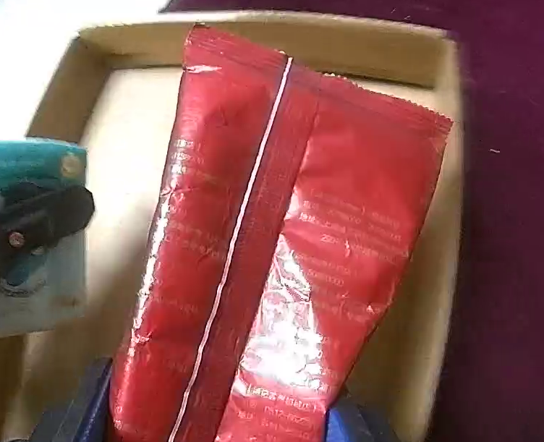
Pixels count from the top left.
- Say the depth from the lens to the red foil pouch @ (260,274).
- 9.4 cm
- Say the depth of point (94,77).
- 22.4 cm
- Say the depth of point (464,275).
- 17.1 cm
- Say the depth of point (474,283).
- 16.9 cm
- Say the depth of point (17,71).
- 157.9 cm
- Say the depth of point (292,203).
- 9.5 cm
